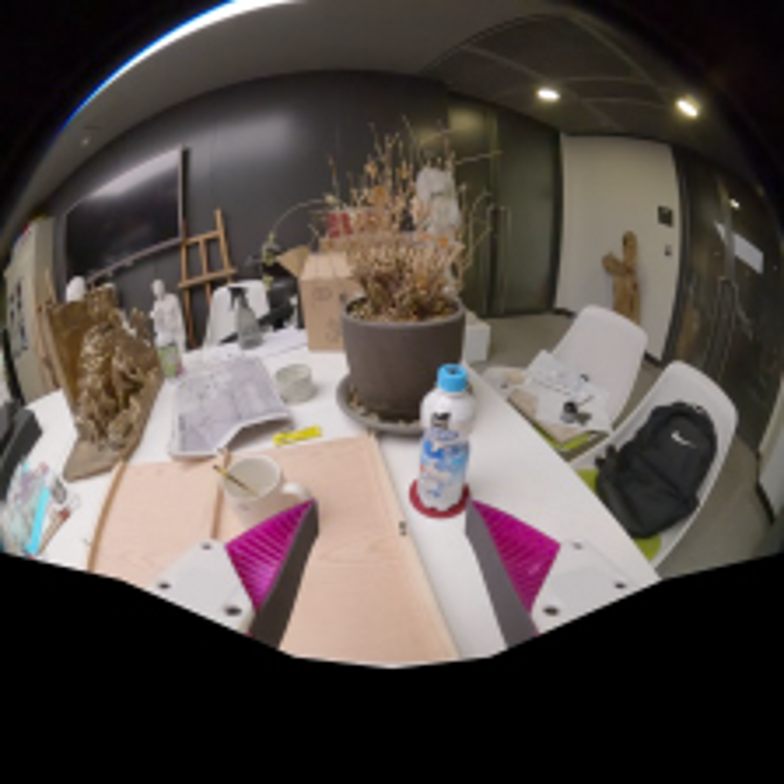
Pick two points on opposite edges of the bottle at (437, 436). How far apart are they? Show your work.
Real size ≈ 4.7 cm
Opposite edges: (423, 436), (465, 438)
Apparent size = sqrt((465 - 423)^2 + (438 - 436)^2) = 42 px
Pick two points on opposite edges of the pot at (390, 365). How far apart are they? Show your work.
Real size ≈ 18.6 cm
Opposite edges: (348, 362), (456, 362)
Apparent size = 456 - 348 = 108 px
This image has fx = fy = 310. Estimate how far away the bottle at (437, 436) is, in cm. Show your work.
Depth = focal length * real size / apparent size = 310 * 4.7 / 42 = 34.7 cm
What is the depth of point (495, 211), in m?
2.760
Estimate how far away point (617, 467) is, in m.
0.713
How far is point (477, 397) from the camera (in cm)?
64.5
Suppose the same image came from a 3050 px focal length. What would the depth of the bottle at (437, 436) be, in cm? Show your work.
Depth = focal length * real size / apparent size = 3050 * 4.7 / 42 = 341.3 cm
